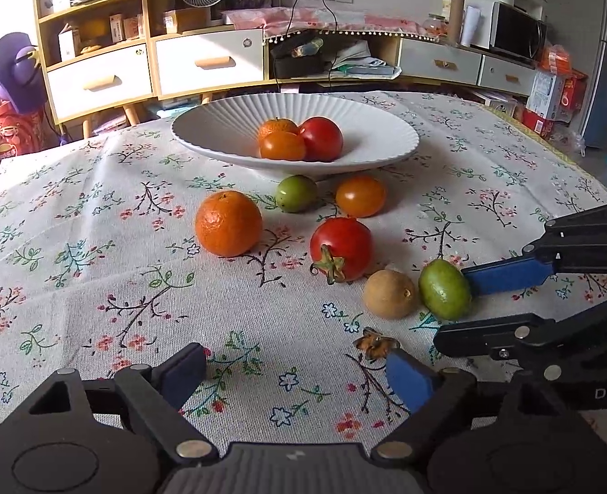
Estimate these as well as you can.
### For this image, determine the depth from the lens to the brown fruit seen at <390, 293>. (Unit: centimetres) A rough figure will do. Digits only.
16

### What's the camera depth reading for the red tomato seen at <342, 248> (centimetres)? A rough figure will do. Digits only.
17

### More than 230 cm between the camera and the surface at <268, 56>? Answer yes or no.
No.

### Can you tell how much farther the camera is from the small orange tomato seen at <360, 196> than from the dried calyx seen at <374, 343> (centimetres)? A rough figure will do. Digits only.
7

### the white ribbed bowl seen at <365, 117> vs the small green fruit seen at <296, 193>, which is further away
white ribbed bowl

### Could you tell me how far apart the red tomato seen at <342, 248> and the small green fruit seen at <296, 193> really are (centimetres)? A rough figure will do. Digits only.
7

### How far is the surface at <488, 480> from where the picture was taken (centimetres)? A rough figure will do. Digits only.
4

